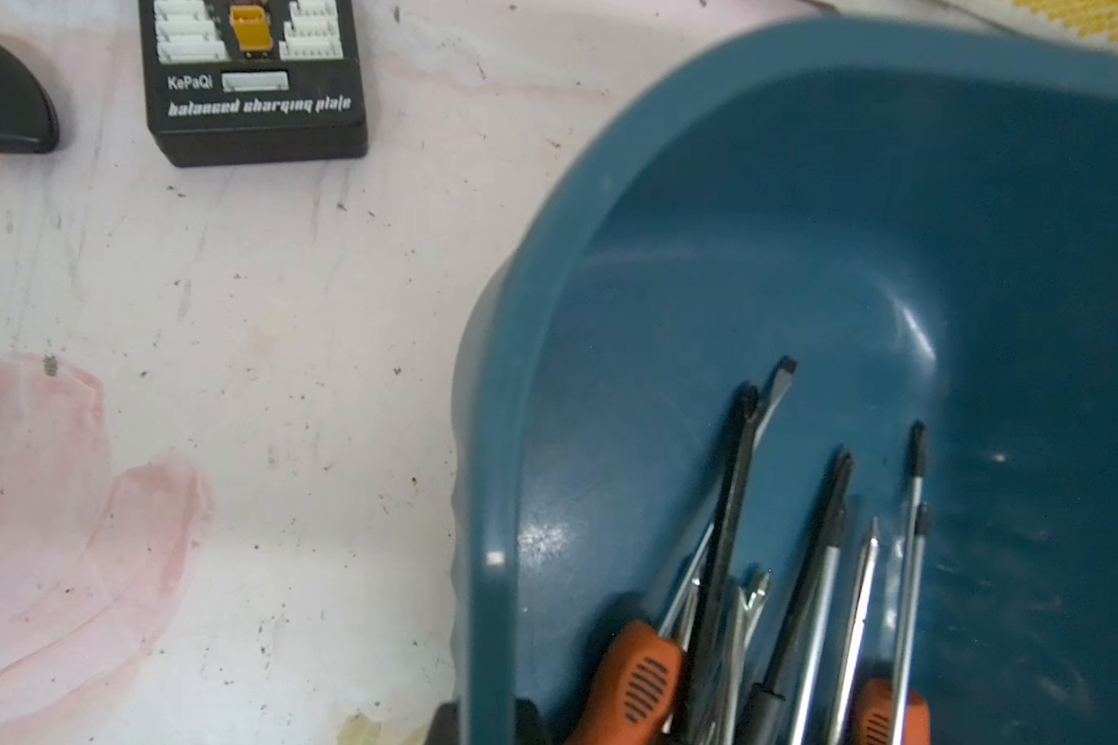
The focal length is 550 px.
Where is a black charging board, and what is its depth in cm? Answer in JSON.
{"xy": [253, 88], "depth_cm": 18.2}
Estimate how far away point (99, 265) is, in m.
0.184
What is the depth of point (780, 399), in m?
0.159
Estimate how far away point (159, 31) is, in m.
0.181
